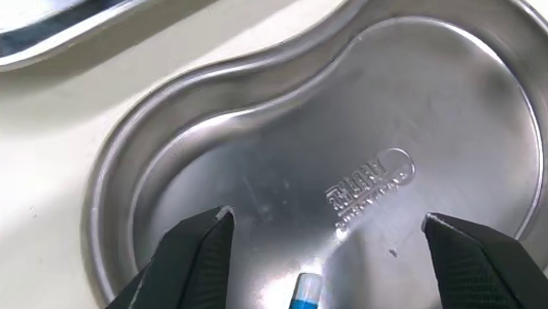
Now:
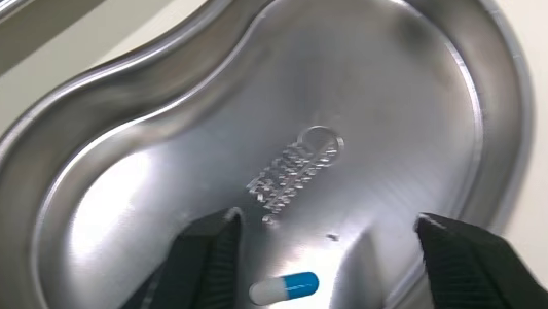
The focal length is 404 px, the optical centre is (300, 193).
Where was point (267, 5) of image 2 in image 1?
[366, 29]
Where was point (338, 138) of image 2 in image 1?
[412, 164]
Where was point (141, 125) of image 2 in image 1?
[240, 118]
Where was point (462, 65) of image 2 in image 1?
[532, 117]
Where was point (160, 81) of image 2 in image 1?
[265, 83]
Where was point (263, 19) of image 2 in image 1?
[360, 41]
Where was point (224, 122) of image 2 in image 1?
[312, 129]
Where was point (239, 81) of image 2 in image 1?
[330, 94]
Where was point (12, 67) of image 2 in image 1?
[133, 45]
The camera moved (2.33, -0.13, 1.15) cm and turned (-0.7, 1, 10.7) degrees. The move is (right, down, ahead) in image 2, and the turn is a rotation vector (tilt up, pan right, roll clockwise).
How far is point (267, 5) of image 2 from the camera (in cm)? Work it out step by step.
In image 1: (366, 29)
Lens distortion: small
Without the rotation = (366, 29) rotated by (0.7, -1, -10.7) degrees = (327, 15)
Shift in x = 327 - 267 = 60 px
Pixels from centre = 327 - 300 = 27 px
Depth = (focal length * move right - pixels from centre * move ahead) / shift = (404 * 2.33 - 27 * 1.15) / 60 = (941.32 - 31.05) / 60 = 910.27 / 60 = 15.2 cm
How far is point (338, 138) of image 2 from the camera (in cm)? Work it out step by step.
In image 1: (412, 164)
Lens distortion: small
Without the rotation = (412, 164) rotated by (0.7, -1, -10.7) degrees = (397, 140)
Shift in x = 397 - 338 = 59 px
Pixels from centre = 397 - 300 = 97 px
Depth = (focal length * move right - pixels from centre * move ahead) / shift = (404 * 2.33 - 97 * 1.15) / 59 = (941.32 - 111.55) / 59 = 829.77 / 59 = 14.1 cm
